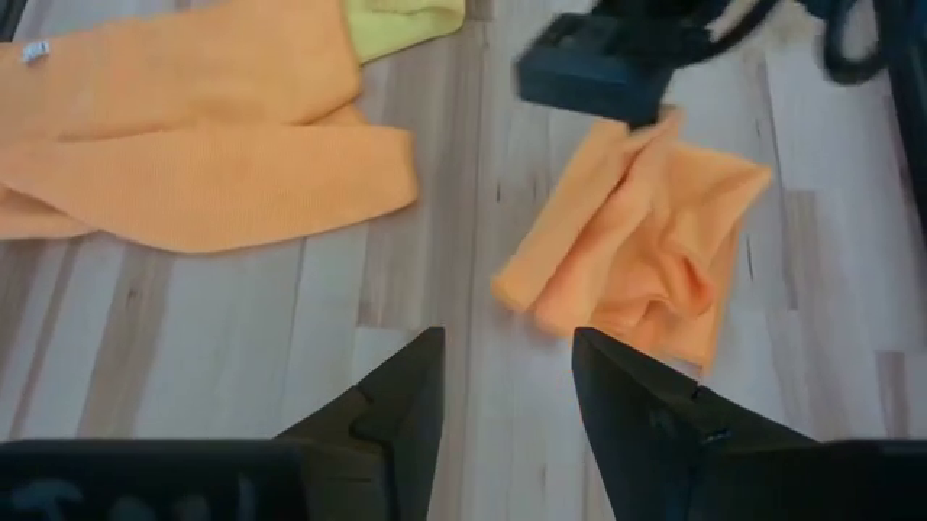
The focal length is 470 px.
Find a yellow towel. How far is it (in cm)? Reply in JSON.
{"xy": [391, 23], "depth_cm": 38.8}
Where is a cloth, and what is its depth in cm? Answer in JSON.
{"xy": [619, 268], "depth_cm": 30.9}
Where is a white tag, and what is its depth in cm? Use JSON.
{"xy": [36, 49], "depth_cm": 38.2}
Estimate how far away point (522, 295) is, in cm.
28.9
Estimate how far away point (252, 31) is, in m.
0.392
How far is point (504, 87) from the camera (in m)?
0.375
